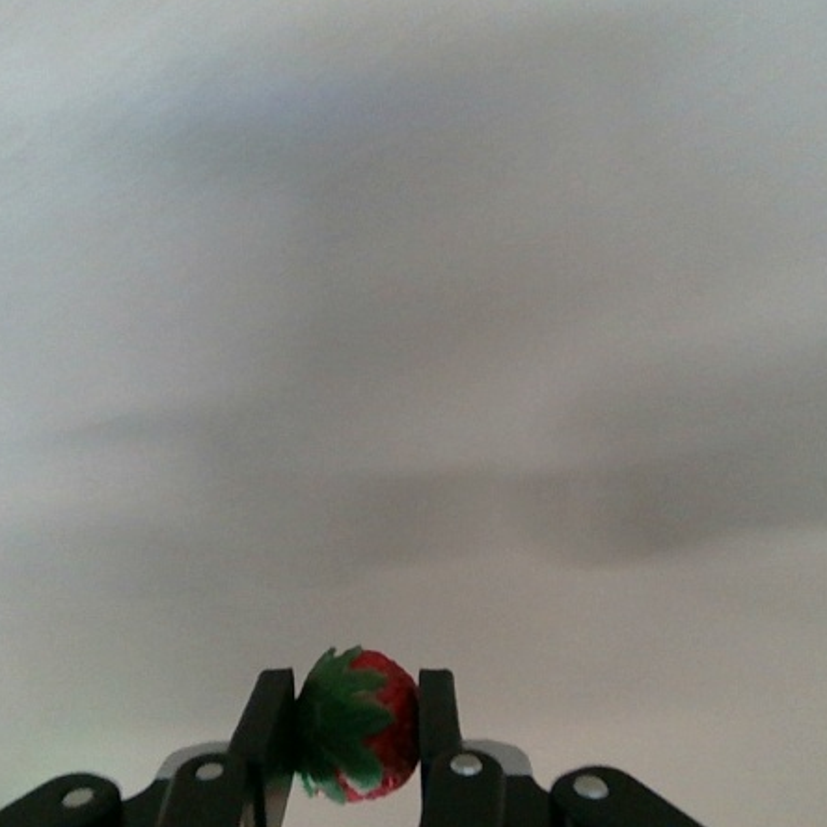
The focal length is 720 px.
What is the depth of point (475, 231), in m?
0.184
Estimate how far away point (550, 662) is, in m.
0.258
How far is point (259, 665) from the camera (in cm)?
29.5
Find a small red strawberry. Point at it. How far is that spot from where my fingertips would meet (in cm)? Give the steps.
Where the fingertips would meet: at (355, 706), depth ≈ 16.4 cm
Small red strawberry: at (358, 701), depth ≈ 14.2 cm
Forward = object depth - fingertip depth = 14.2 - 16.4 = -2.2 cm
Right of the fingertips ≈ 0.2 cm
Down from the fingertips ≈ -0.9 cm
Distance = √(forward² + right² + down²) = √((-2.2)² + 0.2² + (-0.9)²) = 2.4 cm
